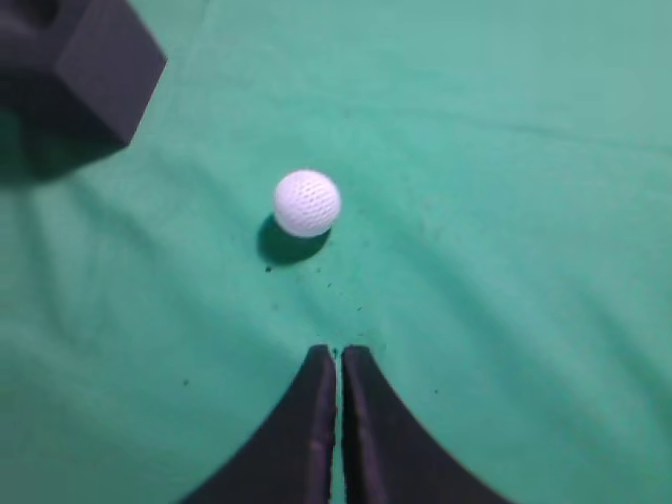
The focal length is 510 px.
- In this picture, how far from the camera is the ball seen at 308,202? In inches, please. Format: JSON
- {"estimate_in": 11.3}
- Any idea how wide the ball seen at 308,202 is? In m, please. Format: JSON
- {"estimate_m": 0.039}
